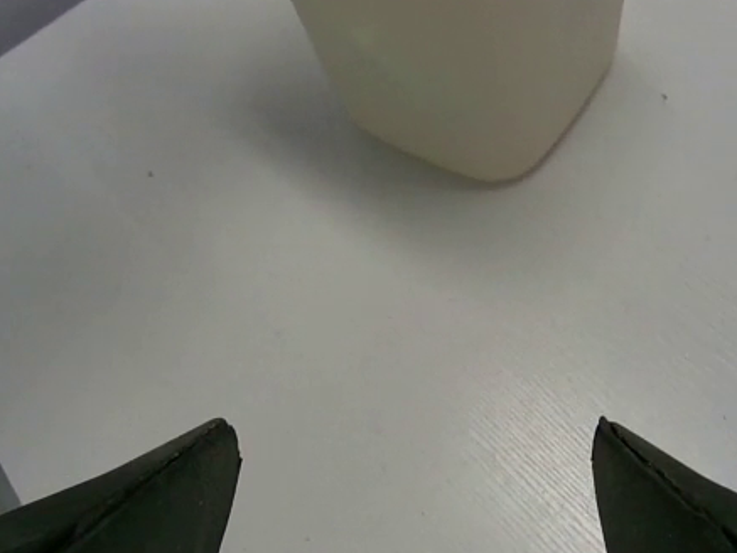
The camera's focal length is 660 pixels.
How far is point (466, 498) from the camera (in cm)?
39.2
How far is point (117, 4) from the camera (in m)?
0.640
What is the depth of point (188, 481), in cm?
12.2
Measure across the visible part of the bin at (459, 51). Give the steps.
Actual size ≈ 20.9 cm
Edges: (321, 64), (611, 64)
Size in pixels = 611 - 321 = 290 px
